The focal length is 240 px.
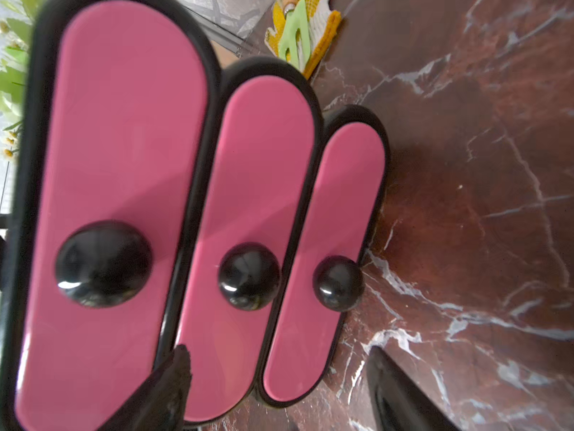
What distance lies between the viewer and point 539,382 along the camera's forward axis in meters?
0.098

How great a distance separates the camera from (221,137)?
0.359 ft

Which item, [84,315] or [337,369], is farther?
[337,369]

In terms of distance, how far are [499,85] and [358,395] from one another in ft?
0.607

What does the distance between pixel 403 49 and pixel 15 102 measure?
1.326 ft

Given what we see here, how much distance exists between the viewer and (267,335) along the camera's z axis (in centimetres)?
14.6

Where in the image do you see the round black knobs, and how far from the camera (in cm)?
(248, 276), 11.2 cm

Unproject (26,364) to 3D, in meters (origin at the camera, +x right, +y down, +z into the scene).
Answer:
(-0.106, 0.056, 0.092)

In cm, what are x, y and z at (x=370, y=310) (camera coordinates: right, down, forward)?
(5.6, 6.0, 16.6)

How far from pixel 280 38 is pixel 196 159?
1.094 ft

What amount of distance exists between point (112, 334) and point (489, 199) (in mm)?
186

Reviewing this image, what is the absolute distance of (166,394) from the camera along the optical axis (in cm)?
7.0

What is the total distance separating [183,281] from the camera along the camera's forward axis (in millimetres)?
116

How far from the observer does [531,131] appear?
0.113 meters

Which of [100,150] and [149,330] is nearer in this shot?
[100,150]

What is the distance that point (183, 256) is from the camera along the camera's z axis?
0.370 feet

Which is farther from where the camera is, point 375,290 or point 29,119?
point 375,290

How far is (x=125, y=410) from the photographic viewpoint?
0.061 meters
